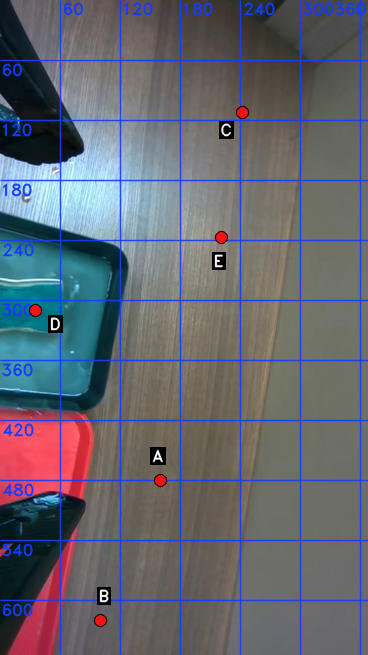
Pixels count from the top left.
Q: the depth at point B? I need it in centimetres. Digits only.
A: 41.9
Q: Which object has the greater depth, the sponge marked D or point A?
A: point A
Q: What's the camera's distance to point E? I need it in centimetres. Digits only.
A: 48.7
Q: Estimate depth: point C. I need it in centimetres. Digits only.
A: 49.8
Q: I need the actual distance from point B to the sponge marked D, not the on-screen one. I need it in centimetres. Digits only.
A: 40.1
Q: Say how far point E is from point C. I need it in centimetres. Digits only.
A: 19.8
